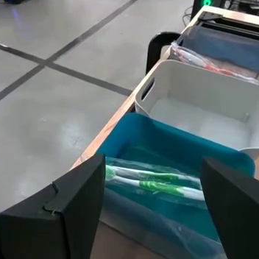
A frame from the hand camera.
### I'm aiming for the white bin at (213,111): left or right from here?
right

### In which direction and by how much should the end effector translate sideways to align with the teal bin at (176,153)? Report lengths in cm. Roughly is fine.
right: 5 cm

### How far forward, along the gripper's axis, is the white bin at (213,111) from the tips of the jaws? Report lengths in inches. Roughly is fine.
about 13 in

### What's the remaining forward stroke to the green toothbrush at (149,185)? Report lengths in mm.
about 152 mm

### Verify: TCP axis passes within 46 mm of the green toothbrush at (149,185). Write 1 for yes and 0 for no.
0

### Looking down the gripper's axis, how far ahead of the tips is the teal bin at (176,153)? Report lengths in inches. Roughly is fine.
about 9 in

